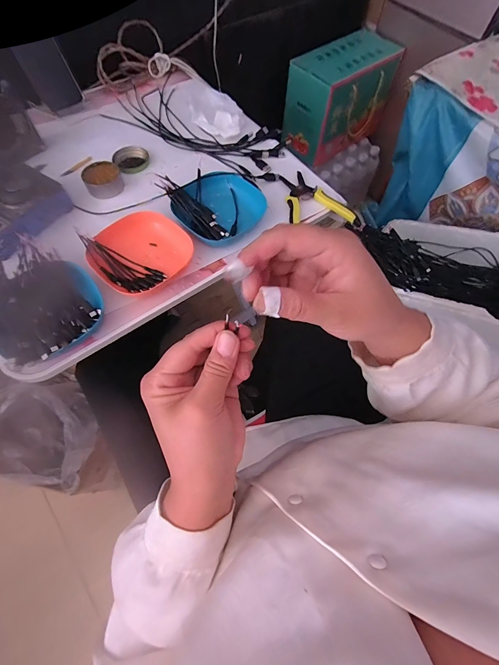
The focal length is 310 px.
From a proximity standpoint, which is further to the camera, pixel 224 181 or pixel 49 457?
pixel 49 457

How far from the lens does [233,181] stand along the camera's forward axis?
0.536m

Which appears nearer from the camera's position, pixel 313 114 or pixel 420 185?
pixel 420 185

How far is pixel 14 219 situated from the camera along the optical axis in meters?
0.453

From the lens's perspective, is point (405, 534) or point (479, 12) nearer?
point (405, 534)

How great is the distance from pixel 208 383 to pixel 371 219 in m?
0.904

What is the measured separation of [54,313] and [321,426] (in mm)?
383

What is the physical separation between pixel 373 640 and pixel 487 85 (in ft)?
3.317

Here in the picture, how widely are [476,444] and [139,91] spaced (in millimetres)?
858

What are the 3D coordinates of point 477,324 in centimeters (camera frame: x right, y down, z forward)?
(42.1, -1.6, 56.5)

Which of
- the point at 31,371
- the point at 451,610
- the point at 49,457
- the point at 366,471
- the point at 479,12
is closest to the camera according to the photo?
the point at 451,610

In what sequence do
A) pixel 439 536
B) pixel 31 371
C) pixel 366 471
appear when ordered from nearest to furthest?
pixel 439 536, pixel 366 471, pixel 31 371

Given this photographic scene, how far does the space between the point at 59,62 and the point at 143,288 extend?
51.9 cm

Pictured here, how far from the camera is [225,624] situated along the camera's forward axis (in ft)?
0.618

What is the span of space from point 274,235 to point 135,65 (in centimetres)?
76.3

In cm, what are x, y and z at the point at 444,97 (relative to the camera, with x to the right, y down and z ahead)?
(42.1, -50.8, 66.1)

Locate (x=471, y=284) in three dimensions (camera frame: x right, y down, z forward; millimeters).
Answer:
(469, -102, 646)

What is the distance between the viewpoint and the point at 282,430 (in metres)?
0.415

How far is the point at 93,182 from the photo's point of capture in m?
0.520

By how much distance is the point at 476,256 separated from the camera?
69.1 cm

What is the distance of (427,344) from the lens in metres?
0.252

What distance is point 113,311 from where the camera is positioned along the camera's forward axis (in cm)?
42.8

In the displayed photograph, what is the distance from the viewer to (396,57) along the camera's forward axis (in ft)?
2.835
